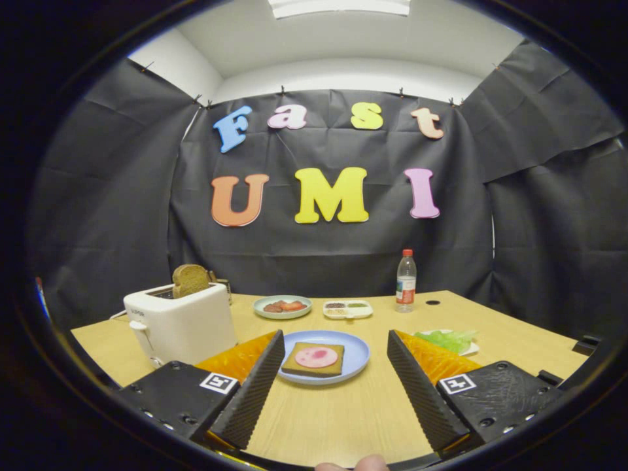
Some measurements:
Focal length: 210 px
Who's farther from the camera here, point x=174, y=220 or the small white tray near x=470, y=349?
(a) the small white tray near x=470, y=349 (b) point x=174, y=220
(b) point x=174, y=220

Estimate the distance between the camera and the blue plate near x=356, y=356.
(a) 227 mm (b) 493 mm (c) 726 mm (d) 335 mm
(d) 335 mm

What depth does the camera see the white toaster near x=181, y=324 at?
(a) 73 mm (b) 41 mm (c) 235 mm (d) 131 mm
(c) 235 mm

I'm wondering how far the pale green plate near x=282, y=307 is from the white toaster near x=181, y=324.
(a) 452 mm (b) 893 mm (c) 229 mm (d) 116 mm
(a) 452 mm

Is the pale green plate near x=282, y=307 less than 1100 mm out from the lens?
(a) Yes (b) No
(a) Yes

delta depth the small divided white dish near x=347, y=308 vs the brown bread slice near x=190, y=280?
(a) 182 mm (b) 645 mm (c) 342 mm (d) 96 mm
(c) 342 mm

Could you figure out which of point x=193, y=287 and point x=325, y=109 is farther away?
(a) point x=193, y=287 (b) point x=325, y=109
(b) point x=325, y=109

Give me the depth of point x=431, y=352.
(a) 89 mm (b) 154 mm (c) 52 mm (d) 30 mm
(a) 89 mm

